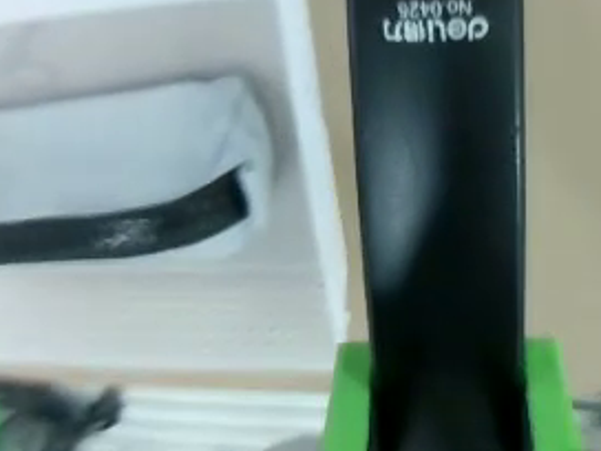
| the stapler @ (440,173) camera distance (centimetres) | 11.8 |
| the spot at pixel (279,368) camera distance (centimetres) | 43.1 |
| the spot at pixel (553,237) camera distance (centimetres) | 44.2 |
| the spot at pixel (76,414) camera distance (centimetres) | 80.3 |
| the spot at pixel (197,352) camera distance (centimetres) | 45.0 |
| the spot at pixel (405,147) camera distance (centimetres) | 11.8 |
